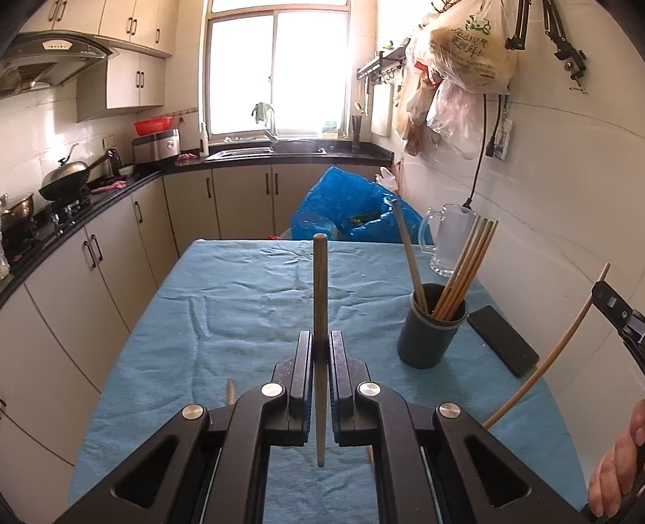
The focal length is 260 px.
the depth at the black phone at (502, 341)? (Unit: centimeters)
35.8 centimeters from the camera.
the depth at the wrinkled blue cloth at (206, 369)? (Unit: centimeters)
31.0 centimeters from the camera.
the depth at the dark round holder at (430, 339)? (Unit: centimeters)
29.9 centimeters from the camera.
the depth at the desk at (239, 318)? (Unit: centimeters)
40.2 centimeters from the camera.
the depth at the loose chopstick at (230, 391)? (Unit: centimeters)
28.4 centimeters from the camera.
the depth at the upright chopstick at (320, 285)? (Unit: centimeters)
10.2 centimeters from the camera.
